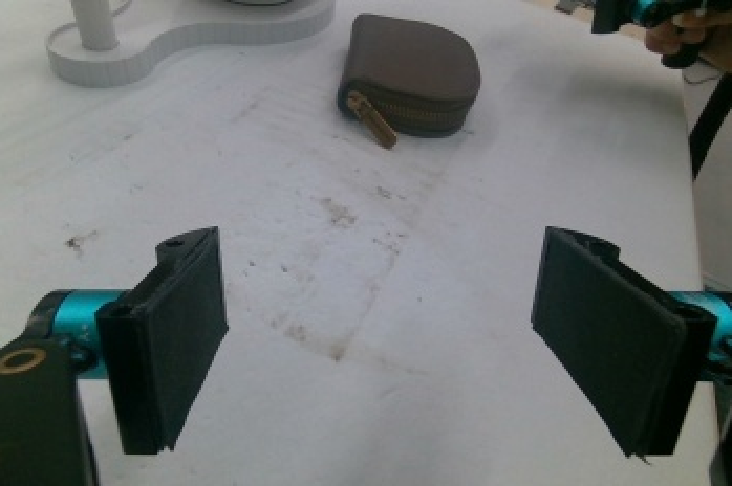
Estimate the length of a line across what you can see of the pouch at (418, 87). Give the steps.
True size ≈ 7.8 cm
Endpoints: (344, 71), (473, 100)
Apparent size = sqrt((473 - 344)^2 + (100 - 71)^2) = 132 px
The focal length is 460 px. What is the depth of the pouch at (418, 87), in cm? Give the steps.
Depth = focal length * true size / apparent size = 460 * 7.8 / 132 = 27.2 cm
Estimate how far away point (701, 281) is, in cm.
23.5
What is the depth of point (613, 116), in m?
0.339
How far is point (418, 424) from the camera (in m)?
0.160
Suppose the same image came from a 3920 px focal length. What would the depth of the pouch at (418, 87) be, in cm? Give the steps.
Depth = focal length * true size / apparent size = 3920 * 7.8 / 132 = 231.6 cm
